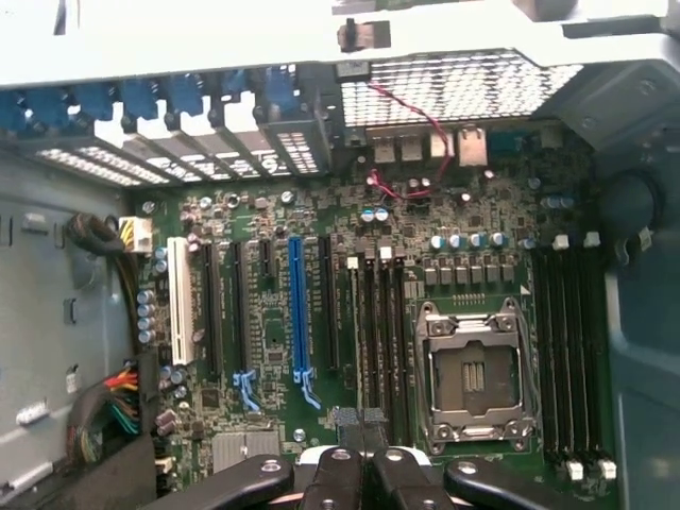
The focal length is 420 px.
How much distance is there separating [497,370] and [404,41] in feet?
0.729

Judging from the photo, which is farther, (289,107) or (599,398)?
(599,398)

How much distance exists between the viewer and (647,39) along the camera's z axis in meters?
0.155

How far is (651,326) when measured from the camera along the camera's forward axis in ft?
0.806

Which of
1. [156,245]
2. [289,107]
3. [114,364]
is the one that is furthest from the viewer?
[156,245]

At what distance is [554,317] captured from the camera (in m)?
0.283

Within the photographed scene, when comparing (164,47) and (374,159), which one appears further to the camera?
(374,159)

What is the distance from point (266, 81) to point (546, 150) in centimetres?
19.8

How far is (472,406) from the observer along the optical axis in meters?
0.283

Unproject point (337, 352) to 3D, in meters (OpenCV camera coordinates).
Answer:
(-0.001, 0.064, 0.289)

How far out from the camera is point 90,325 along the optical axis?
25.8 cm

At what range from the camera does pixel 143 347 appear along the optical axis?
29.6 cm

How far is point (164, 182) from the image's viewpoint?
287 mm

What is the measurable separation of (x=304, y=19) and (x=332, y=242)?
166 millimetres

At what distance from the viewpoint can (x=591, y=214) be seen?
0.286 metres

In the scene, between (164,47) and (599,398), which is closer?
(164,47)

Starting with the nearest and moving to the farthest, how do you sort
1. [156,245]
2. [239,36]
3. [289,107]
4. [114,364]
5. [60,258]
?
[239,36] < [289,107] < [60,258] < [114,364] < [156,245]

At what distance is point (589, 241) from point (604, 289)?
40 mm

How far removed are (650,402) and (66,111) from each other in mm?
348

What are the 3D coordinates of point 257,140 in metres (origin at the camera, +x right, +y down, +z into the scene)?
(-0.042, -0.061, 0.214)

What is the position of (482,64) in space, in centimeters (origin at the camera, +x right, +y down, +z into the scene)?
(6.4, -8.7, 18.5)

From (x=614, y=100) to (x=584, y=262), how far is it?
12.2cm

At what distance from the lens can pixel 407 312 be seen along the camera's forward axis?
289 mm
